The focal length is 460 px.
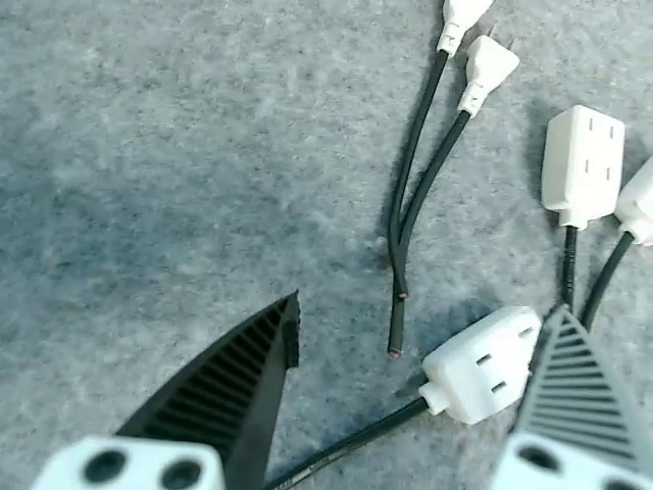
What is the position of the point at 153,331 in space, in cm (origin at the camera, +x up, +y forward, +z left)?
(-3.9, 21.5, 8.1)

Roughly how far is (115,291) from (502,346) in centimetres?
17.7

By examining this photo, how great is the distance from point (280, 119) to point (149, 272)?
10.2 centimetres

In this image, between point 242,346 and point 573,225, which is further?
point 573,225

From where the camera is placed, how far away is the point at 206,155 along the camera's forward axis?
0.782 feet

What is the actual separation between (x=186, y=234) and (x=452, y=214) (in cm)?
13.2

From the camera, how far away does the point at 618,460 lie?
2.85 inches

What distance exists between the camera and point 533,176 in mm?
229

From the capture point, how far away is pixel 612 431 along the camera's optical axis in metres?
0.076

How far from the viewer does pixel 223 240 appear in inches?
9.02

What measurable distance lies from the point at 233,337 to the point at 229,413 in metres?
0.023

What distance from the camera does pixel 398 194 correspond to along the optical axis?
0.748ft

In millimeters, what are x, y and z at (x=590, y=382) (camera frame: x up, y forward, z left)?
(-25, 88, -50)

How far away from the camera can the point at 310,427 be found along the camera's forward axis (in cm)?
19.2

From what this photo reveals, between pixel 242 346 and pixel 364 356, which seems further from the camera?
pixel 364 356

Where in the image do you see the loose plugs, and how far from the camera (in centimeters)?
(491, 65), 23.9 centimeters

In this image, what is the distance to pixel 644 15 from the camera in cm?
26.3

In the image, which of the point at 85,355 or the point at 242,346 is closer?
the point at 242,346
